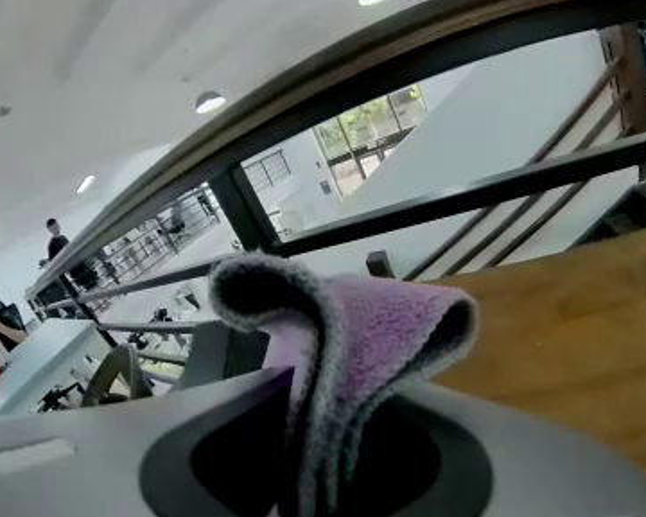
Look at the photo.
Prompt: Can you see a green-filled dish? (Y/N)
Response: N

